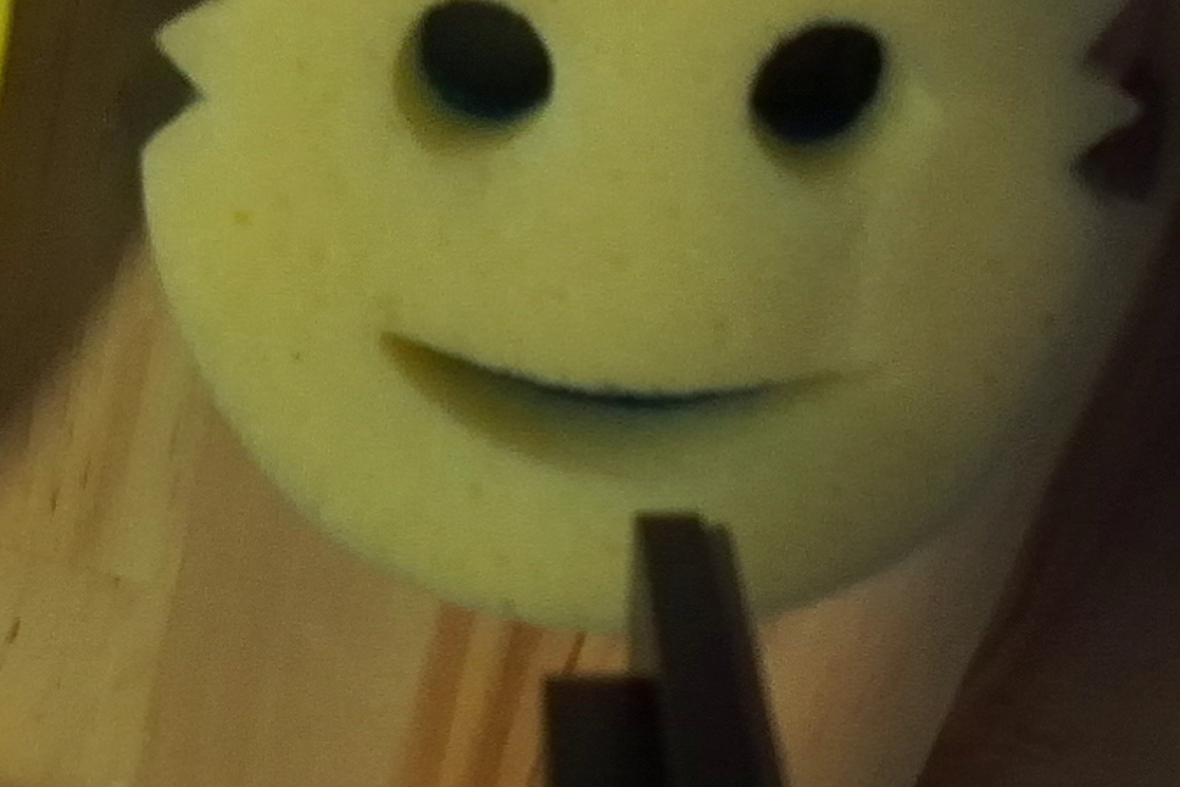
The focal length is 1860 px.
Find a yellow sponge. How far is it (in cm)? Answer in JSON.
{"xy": [621, 211], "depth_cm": 18.2}
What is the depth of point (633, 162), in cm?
18.0
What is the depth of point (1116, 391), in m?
0.23
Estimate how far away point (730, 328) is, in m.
0.19
